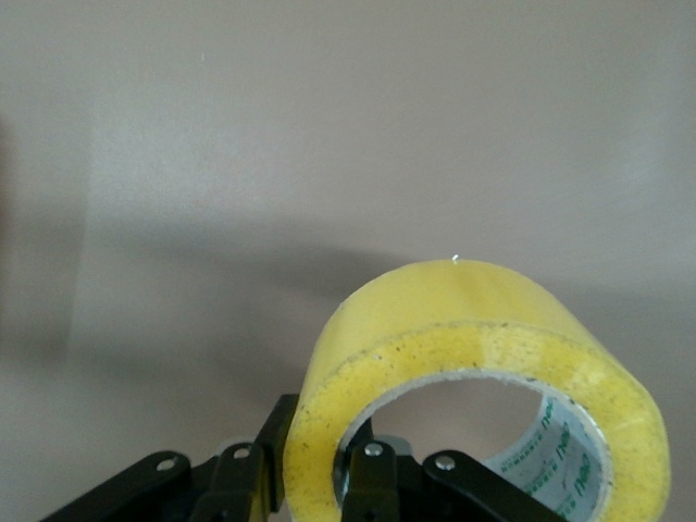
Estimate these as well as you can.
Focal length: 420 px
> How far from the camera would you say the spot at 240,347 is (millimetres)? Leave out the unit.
300
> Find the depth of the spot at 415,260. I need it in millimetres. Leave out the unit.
267
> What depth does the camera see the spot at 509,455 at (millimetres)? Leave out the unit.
180
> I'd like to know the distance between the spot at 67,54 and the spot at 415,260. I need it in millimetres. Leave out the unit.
290
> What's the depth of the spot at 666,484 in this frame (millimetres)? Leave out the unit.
118
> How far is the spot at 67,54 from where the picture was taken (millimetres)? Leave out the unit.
302
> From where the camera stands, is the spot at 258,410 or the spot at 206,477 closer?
spot at 206,477
